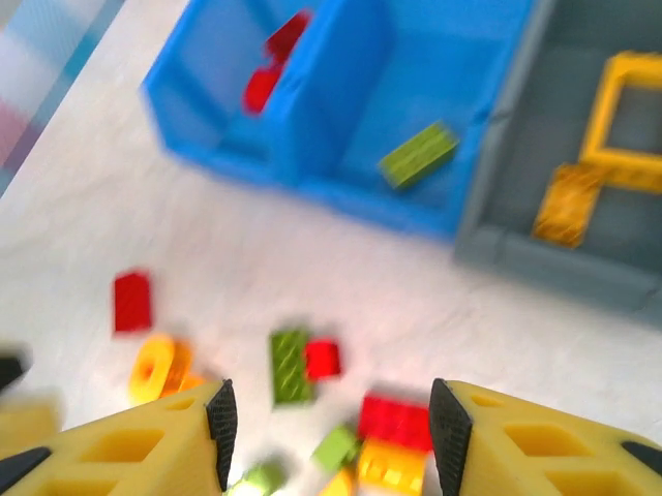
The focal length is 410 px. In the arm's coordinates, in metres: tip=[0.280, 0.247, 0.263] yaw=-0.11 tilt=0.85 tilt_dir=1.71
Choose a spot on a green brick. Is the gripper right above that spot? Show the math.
Green brick: at (430, 149)
Spot straight below the gripper: (418, 400)
Offset right in the image ≈ 0.029 m
Offset up in the image ≈ 0.207 m
Image right, in the arm's axes = (cos(yaw), sin(yaw)) = (cos(-0.11), sin(-0.11)) = (0.994, -0.110)
Image up, in the arm's axes = (-sin(yaw), cos(yaw)) = (0.110, 0.994)
Move = offset right · image right + offset up · image up = 0.029 · (0.994, -0.110) + 0.207 · (0.110, 0.994) = (0.052, 0.203) m
Target = tip + move = (0.280, 0.247) + (0.052, 0.203) = (0.332, 0.450) m
Length of the move = √(0.052² + 0.203²) = 0.210 m
Lined up (within 0.02 m)? 0.210 ≥ 0.02, so no
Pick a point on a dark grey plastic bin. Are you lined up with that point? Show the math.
Dark grey plastic bin: at (573, 35)
Spot straight below the gripper: (418, 400)
Offset right in the image ≈ 0.160 m
Offset up in the image ≈ 0.297 m
Image right, in the arm's axes = (cos(yaw), sin(yaw)) = (cos(-0.11), sin(-0.11)) = (0.994, -0.110)
Image up, in the arm's axes = (-sin(yaw), cos(yaw)) = (0.110, 0.994)
Move = offset right · image right + offset up · image up = 0.160 · (0.994, -0.110) + 0.297 · (0.110, 0.994) = (0.192, 0.278) m
Target = tip + move = (0.280, 0.247) + (0.192, 0.278) = (0.472, 0.525) m
Length of the move = √(0.192² + 0.278²) = 0.338 m
Lined up (within 0.02 m)? 0.338 ≥ 0.02, so no
